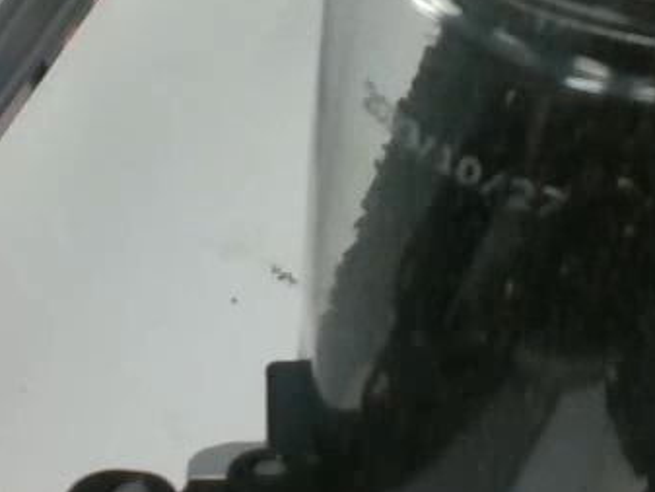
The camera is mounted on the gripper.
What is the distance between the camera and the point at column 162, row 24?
0.652 meters

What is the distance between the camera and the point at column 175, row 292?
0.575 meters

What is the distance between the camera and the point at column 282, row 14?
0.582 meters

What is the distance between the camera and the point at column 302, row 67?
0.559 meters

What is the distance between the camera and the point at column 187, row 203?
0.590 meters

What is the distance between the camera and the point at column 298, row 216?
0.531 meters

